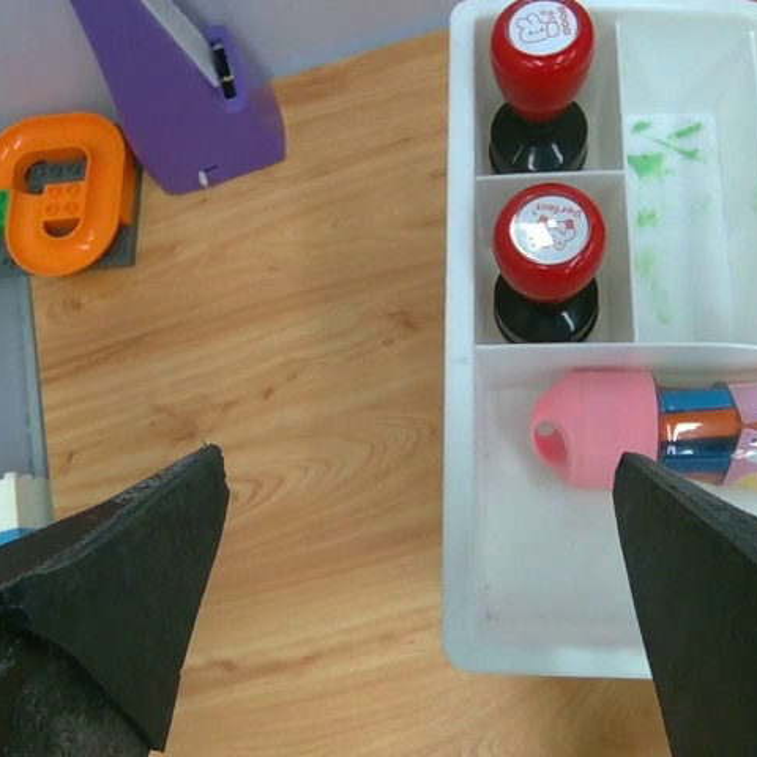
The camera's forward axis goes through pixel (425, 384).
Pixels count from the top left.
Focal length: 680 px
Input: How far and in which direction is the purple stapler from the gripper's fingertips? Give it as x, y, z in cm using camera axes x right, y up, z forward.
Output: (-16.0, 21.9, 32.0)
